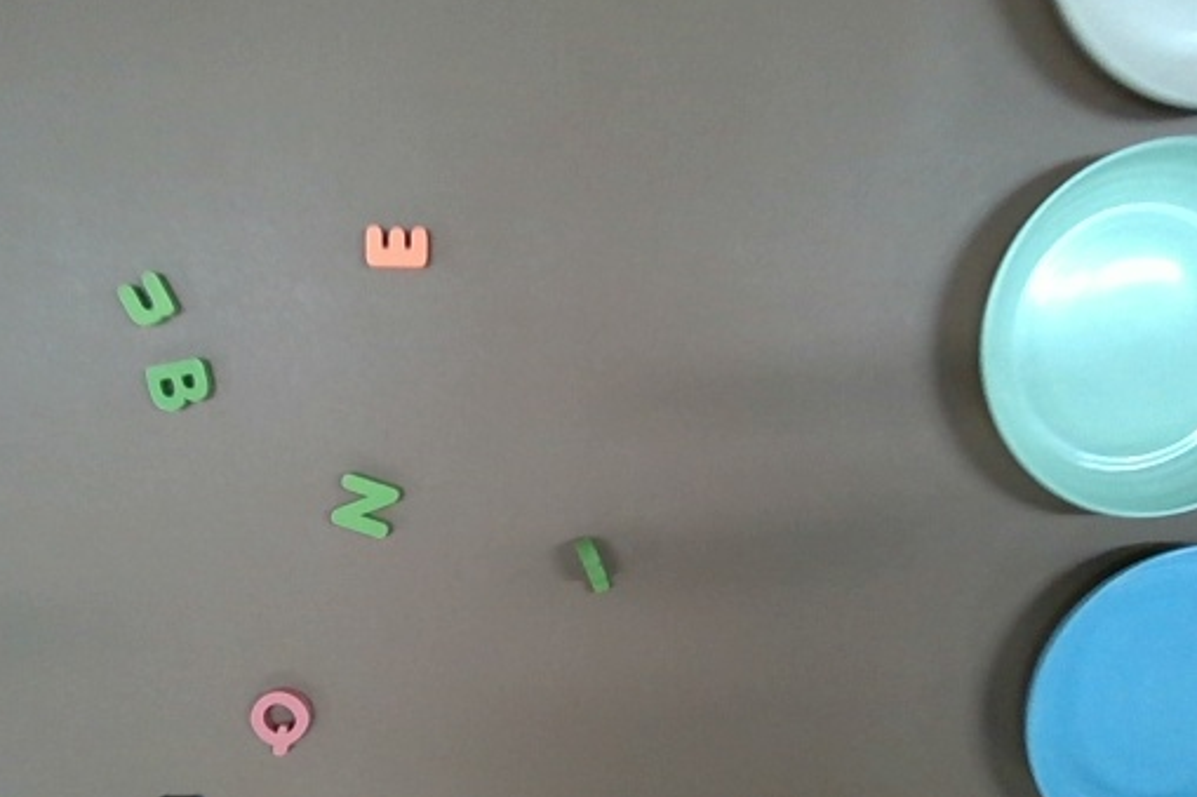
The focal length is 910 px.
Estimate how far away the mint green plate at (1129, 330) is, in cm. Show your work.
True size ≈ 19.5 cm
Edge pixels: (1129, 149), (1129, 516)
Apparent size = 516 - 149 = 367 px
Distance from the camera = focal length × true size / apparent size = 910 × 19.5 / 367 = 48.4 cm
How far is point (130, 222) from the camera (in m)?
0.472
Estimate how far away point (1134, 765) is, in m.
0.543
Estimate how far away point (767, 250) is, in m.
0.487
